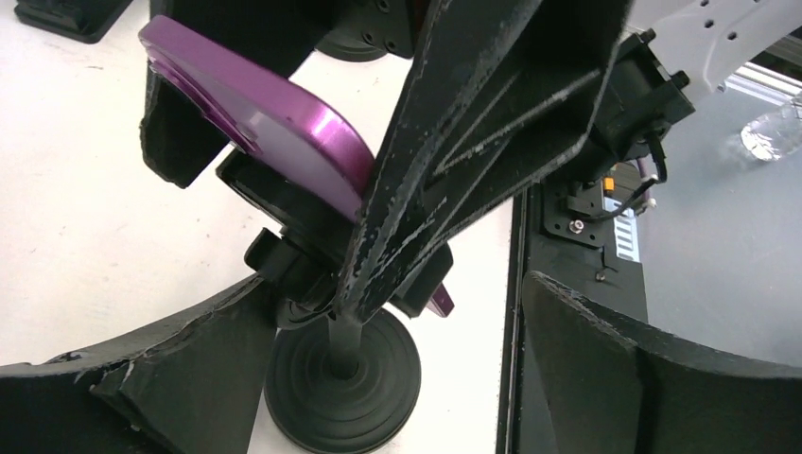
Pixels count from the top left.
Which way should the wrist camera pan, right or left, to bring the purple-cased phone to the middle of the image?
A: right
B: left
B
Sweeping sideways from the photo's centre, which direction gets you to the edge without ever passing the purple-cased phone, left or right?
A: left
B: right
B
